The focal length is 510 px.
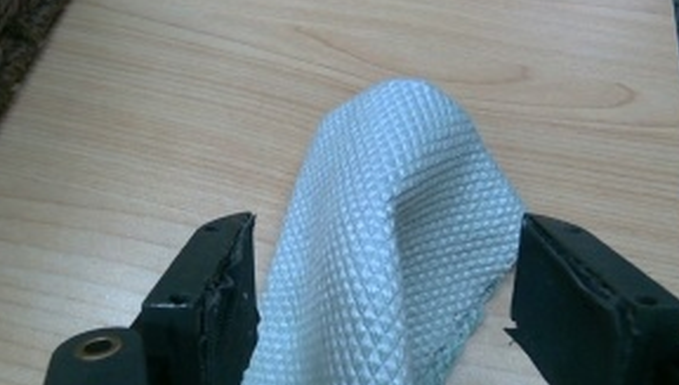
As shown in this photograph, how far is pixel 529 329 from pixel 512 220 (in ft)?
0.267

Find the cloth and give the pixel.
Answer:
(390, 289)

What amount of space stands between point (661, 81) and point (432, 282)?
0.137 meters

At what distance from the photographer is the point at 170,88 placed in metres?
0.202

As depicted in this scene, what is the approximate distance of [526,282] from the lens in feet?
0.305

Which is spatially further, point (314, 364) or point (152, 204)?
point (152, 204)

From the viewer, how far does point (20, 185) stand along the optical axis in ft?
0.587

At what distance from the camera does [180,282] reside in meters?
0.074

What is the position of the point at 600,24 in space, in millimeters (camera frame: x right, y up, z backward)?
(114, 73, -226)

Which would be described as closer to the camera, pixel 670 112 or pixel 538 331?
pixel 538 331

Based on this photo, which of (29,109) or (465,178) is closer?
(465,178)

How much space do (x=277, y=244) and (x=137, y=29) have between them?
118 mm

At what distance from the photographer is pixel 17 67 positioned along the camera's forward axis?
19.8 cm

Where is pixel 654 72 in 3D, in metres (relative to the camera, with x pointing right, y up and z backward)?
(0.130, 0.050, -0.213)

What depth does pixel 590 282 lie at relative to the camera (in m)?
0.075

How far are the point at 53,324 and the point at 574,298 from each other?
14.8cm

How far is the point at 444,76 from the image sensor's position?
0.683 feet

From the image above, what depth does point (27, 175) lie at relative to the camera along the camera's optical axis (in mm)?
181
